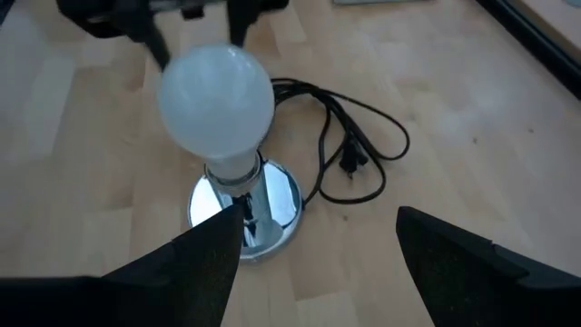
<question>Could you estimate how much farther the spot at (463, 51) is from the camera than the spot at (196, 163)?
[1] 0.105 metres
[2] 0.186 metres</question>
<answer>[1] 0.105 metres</answer>
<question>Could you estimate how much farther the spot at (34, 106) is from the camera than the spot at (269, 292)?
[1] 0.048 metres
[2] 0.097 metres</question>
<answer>[2] 0.097 metres</answer>
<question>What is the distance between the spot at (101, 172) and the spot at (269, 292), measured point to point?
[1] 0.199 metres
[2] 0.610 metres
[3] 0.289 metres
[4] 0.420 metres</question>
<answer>[1] 0.199 metres</answer>
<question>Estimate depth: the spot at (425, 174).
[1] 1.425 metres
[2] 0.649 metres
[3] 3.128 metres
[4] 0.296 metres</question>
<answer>[4] 0.296 metres</answer>
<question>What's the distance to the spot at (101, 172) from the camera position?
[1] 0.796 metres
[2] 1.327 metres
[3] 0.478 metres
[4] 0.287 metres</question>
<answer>[4] 0.287 metres</answer>
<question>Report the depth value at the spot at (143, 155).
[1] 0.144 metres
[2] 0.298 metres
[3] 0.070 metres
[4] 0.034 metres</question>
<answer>[2] 0.298 metres</answer>
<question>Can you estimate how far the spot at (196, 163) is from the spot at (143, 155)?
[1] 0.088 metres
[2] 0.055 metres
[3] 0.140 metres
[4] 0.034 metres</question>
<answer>[2] 0.055 metres</answer>
